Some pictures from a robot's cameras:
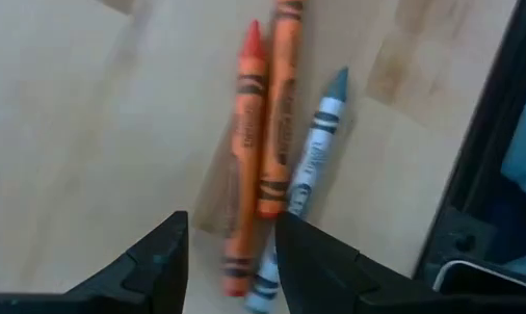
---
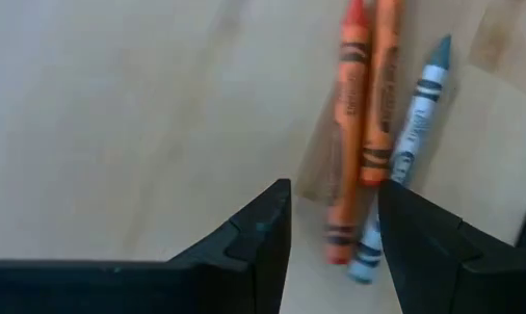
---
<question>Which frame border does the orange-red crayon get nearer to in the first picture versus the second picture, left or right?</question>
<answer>left</answer>
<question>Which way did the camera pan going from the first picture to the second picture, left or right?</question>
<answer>left</answer>
